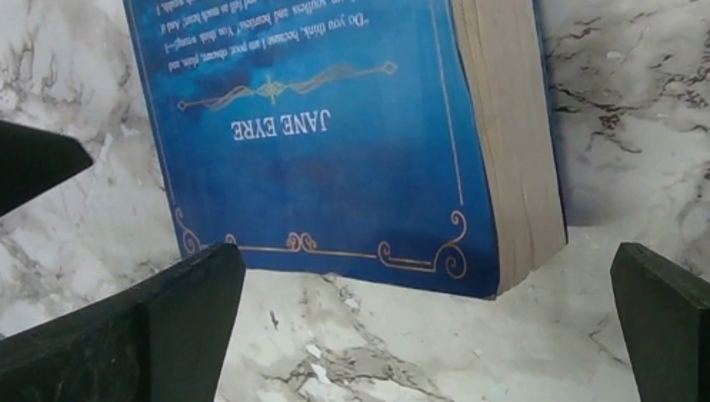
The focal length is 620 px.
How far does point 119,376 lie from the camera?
0.326ft

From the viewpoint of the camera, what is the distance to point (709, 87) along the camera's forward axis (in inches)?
5.60

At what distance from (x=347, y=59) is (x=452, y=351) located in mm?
115

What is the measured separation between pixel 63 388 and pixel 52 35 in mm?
336

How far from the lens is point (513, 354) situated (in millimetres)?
204

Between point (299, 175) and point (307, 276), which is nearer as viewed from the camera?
point (299, 175)

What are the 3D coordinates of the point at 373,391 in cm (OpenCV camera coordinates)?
(0.9, 7.8, 25.8)

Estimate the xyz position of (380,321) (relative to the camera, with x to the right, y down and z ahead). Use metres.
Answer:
(0.011, 0.047, 0.245)

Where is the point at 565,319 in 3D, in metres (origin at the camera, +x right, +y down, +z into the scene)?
(0.066, 0.037, 0.187)

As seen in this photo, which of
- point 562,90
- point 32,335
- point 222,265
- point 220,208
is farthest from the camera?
point 220,208

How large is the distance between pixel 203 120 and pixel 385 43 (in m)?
0.09

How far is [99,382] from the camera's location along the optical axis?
3.71 inches

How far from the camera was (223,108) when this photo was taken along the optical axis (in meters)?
0.21

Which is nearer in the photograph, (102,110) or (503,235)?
(503,235)

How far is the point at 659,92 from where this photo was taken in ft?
0.50

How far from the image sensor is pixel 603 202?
6.67 inches

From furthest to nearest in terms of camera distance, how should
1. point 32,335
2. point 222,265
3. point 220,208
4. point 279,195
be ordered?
point 220,208 > point 279,195 > point 222,265 > point 32,335

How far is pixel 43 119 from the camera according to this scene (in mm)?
405

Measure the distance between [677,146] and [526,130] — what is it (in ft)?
0.13

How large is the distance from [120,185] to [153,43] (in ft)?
0.51

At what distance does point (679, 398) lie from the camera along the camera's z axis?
101mm

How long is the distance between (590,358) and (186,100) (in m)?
0.16

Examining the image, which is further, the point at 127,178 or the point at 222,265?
the point at 127,178
